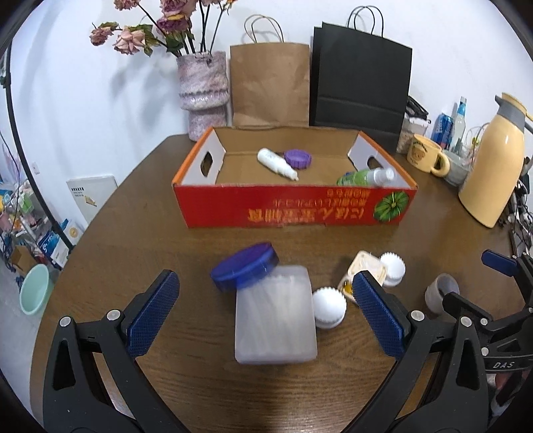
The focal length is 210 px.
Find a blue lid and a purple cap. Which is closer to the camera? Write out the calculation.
Blue lid: pixel (239, 271), depth ~ 16.0 cm
Purple cap: pixel (296, 158), depth ~ 37.9 cm
Comparison: 16.0 < 37.9
Answer: blue lid
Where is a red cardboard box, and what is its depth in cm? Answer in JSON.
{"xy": [212, 197], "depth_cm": 23.0}
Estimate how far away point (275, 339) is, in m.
0.131
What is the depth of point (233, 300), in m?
0.191
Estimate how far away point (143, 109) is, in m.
0.524
